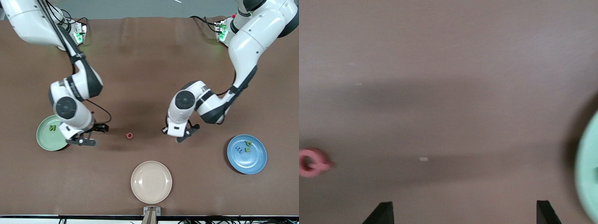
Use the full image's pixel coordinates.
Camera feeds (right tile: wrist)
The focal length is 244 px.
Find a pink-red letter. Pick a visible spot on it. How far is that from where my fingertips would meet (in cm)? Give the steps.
Where the fingertips would meet: pixel (465, 205), depth ≈ 16.4 cm
Pink-red letter: pixel (308, 163), depth ≈ 27.3 cm
Ahead = object depth − fingertip depth = 27.3 − 16.4 = 10.9 cm
Right of the fingertips ≈ -18.5 cm
Down from the fingertips ≈ -0.8 cm
Total distance = √(ahead² + right² + down²) = √(10.9² + (-18.5)² + (-0.8)²) = 21.5 cm
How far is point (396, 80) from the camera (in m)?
0.260
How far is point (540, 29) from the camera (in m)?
0.254
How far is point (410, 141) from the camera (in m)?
0.272
